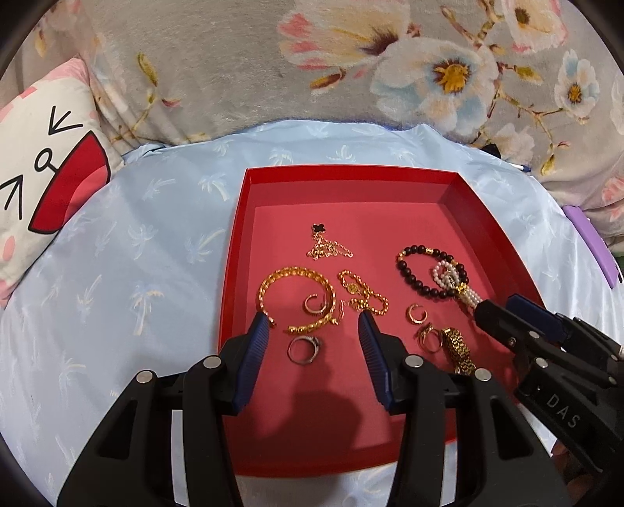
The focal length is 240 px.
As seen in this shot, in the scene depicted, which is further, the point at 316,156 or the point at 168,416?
the point at 316,156

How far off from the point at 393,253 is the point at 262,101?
0.991ft

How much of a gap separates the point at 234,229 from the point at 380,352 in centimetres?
12.5

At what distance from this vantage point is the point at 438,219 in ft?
0.817

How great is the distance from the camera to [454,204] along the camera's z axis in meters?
0.248

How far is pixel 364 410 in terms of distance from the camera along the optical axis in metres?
0.129

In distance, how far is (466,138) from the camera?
34.7cm

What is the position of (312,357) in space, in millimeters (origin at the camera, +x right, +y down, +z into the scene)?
(0, 71, 152)

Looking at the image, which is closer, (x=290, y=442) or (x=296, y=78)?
(x=290, y=442)

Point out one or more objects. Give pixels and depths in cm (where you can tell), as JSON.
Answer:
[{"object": "silver ring", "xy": [304, 349]}, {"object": "gold bangle", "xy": [296, 298]}, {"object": "shallow red tray", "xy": [449, 187], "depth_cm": 25.0}, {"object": "dark bead bracelet", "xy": [429, 269]}]

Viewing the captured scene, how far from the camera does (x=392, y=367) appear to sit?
0.245 ft

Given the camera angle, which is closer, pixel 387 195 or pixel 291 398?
pixel 291 398

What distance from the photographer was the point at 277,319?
17.1cm

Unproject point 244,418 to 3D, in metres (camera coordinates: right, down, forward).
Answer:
(-0.043, 0.106, 0.123)

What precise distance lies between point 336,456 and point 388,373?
0.093 m

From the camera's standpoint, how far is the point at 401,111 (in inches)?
12.76

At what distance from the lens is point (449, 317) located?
0.173 meters

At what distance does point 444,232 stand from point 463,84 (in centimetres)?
26.4
